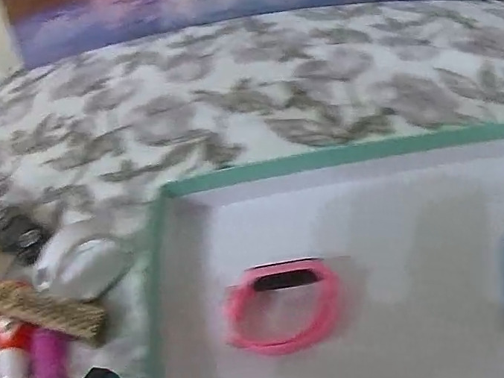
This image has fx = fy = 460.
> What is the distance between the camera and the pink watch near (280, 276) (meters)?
0.25m.
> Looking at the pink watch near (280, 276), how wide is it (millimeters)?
62mm.
